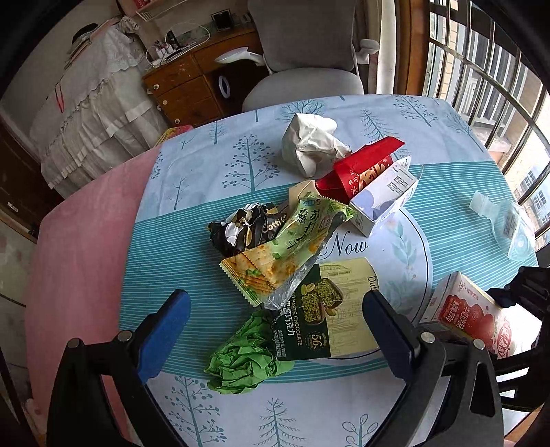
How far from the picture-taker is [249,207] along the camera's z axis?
8.20 inches

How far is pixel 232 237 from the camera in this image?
18.5 centimetres

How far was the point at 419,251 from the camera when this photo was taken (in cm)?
18.9

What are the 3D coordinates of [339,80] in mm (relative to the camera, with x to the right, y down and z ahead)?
(268, -622, 673)

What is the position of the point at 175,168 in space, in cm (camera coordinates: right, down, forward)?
(-17.7, -11.5, 34.0)

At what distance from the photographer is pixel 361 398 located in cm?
14.3

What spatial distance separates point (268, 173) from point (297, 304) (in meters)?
0.182

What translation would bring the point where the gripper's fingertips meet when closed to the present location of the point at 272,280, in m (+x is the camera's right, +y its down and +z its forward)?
(-0.001, 0.001, 0.024)

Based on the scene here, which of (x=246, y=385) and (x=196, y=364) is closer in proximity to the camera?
(x=246, y=385)

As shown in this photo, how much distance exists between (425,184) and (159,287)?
1.222 feet

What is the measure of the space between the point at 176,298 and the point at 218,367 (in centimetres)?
10.2

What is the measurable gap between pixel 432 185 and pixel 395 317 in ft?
0.754

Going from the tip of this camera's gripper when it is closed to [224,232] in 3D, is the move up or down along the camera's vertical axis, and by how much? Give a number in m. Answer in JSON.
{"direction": "up", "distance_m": 0.035}

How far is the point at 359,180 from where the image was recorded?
21.4 centimetres

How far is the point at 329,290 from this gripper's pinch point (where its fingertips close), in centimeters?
5.3

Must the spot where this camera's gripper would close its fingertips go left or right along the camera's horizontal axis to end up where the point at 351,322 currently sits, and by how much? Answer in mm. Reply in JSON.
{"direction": "right", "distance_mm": 60}

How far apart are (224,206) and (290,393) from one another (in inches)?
9.23

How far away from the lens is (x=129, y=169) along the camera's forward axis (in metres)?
0.636

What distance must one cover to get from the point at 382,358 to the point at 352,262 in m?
0.103

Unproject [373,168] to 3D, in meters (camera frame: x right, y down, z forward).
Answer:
(0.109, -0.070, 0.206)

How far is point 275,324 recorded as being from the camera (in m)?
0.161

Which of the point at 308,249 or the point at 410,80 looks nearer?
the point at 308,249

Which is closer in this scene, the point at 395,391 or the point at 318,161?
the point at 395,391

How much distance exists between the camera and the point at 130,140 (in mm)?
1057

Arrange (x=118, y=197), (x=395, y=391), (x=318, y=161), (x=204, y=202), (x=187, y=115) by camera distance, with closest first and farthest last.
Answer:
(x=395, y=391) → (x=318, y=161) → (x=204, y=202) → (x=118, y=197) → (x=187, y=115)

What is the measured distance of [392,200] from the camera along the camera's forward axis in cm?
18.7

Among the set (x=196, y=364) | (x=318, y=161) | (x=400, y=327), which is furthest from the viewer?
(x=318, y=161)
